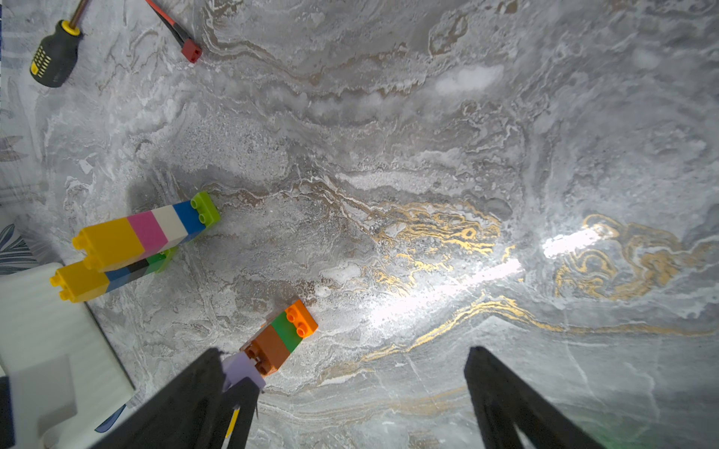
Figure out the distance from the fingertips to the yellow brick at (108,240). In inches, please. From the fingertips, the distance to the yellow brick at (108,240) comes to 8.7 inches.
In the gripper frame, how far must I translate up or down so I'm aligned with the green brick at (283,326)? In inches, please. The up/down offset of the green brick at (283,326) from the tool axis, in gripper coordinates, is 3.9 inches down.
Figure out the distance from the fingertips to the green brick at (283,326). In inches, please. From the fingertips, the distance to the green brick at (283,326) comes to 6.2 inches.
